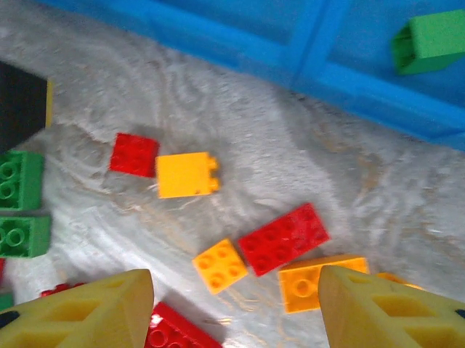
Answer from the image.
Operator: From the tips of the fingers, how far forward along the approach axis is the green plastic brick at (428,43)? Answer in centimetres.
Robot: 15.3 cm from the fingertips.
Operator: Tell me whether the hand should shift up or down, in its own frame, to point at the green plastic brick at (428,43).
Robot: The gripper should go up.
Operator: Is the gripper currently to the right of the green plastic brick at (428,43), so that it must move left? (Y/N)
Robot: N
